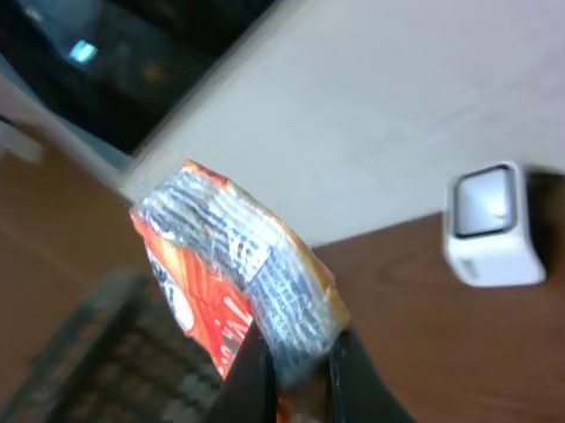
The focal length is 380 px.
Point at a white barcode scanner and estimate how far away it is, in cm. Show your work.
Position in the image: (490, 252)
Opposite edges: (477, 171), (499, 286)
Size in pixels = √((499 − 477)² + (286 − 171)²) = 117 px
Real size ≈ 13.2 cm
Depth = focal length × real size / size in pixels = 380 × 13.2 / 117 = 42.9 cm
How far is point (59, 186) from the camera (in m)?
0.876
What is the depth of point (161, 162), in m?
0.799
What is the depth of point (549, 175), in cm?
47.2
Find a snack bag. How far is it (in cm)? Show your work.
Position in the image: (239, 270)
Opposite edges: (157, 188), (314, 367)
Size in pixels = √((314 − 157)² + (367 − 188)²) = 238 px
Real size ≈ 6.0 cm
Depth = focal length × real size / size in pixels = 380 × 6.0 / 238 = 9.6 cm
